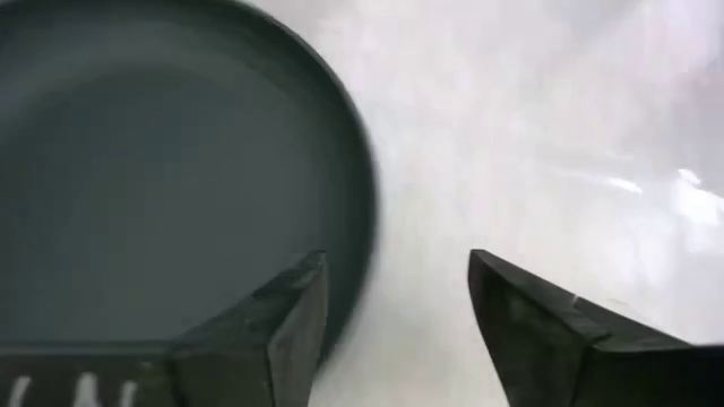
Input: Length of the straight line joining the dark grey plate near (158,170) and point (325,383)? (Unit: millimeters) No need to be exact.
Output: 113mm
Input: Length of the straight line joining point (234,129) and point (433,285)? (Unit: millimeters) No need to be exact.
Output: 112mm
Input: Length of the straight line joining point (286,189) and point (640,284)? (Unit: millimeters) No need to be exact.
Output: 173mm
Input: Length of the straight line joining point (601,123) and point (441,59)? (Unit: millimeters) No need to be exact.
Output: 93mm
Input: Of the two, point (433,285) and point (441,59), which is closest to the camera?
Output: point (433,285)
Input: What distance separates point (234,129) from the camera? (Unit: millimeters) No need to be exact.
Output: 163mm
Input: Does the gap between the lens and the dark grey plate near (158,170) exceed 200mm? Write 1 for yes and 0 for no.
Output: 0
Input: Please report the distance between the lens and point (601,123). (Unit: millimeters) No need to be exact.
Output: 194mm
